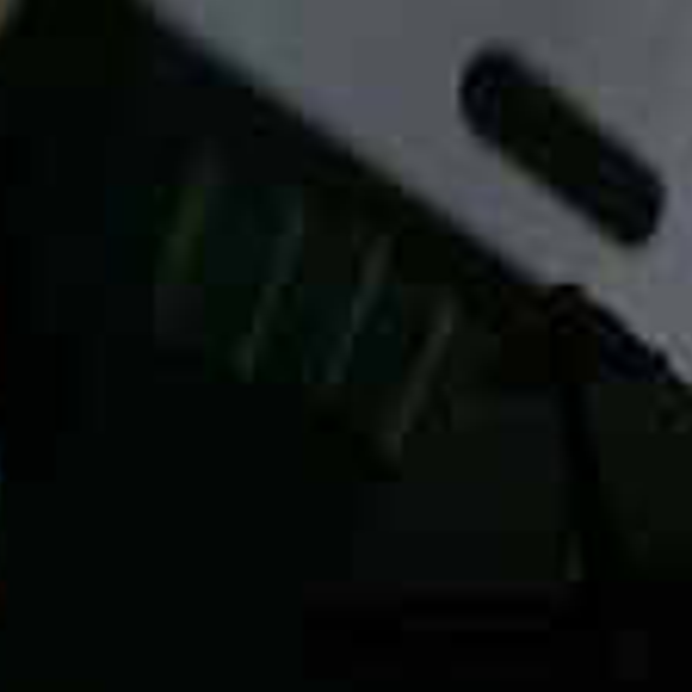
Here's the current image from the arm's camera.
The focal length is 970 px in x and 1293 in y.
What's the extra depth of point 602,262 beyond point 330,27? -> 4.1 cm
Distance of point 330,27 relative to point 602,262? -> 10.3 cm
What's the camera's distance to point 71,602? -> 28.3 cm
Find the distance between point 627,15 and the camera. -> 27.1 cm
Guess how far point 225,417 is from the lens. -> 27.9 cm
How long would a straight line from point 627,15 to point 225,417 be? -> 14.4 cm
